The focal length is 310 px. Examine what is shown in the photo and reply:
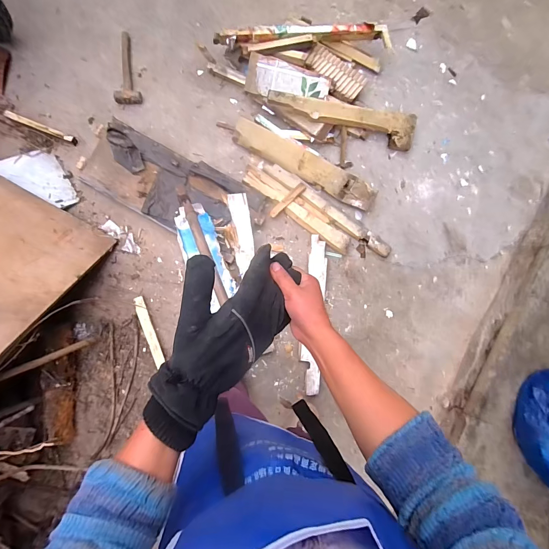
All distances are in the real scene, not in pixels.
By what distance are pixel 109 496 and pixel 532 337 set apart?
146.6cm

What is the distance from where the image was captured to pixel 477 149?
1.480m

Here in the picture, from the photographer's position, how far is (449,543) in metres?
0.237

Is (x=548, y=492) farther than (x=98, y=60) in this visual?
No

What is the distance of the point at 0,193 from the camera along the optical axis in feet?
3.607

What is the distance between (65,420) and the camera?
112.3cm

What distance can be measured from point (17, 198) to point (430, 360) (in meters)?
1.728

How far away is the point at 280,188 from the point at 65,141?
0.878 m

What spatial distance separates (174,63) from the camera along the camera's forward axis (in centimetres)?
131.4

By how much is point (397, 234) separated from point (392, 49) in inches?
32.86

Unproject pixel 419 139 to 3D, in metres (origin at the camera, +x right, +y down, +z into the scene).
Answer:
(0.672, -0.623, 1.440)

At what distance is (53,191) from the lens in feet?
4.008

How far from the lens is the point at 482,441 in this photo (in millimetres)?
1108

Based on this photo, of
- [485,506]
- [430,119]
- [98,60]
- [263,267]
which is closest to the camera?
[485,506]

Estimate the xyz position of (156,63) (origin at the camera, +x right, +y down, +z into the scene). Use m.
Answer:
(-0.492, -0.884, 1.300)

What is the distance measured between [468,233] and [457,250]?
103 mm

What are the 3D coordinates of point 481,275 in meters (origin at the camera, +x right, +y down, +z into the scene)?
(0.920, 0.006, 1.379)

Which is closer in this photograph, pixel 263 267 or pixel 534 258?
pixel 263 267

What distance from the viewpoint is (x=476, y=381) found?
1.202 meters

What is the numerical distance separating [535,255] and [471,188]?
15.28 inches

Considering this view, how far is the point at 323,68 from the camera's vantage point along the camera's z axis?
1328 mm

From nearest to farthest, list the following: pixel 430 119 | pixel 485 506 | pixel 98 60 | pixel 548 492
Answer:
pixel 485 506 → pixel 548 492 → pixel 98 60 → pixel 430 119
